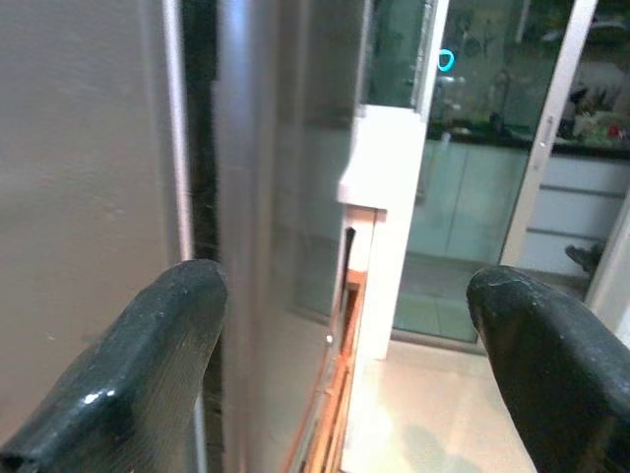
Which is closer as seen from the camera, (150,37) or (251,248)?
(150,37)

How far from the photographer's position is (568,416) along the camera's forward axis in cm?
6.4

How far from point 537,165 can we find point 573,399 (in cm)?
137.5

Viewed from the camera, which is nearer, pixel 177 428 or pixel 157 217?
pixel 177 428

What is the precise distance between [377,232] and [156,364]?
25.21 inches

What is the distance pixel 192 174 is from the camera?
0.156m

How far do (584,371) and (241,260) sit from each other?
131 mm

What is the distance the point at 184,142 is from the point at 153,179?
0.062ft

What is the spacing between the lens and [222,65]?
137mm

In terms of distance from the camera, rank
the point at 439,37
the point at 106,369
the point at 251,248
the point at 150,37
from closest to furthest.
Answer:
1. the point at 106,369
2. the point at 150,37
3. the point at 251,248
4. the point at 439,37

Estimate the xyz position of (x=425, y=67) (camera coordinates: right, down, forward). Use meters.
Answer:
(0.292, -0.466, 1.100)

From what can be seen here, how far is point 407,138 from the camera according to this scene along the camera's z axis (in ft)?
3.484

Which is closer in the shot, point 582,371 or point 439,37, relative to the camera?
point 582,371

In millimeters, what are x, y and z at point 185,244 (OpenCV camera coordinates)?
(-54, 3, 162)

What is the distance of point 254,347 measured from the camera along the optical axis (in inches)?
8.02

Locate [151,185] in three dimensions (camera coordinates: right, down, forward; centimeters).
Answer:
(-6.4, -2.0, 15.3)

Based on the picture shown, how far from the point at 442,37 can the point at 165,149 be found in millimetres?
1158

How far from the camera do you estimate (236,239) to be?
16.8cm

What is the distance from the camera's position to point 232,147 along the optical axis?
155 millimetres

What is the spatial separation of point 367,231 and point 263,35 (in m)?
0.554

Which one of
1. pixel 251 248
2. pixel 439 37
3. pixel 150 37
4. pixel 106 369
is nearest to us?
pixel 106 369

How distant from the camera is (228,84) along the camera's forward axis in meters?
0.140

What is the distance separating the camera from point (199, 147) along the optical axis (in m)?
0.153
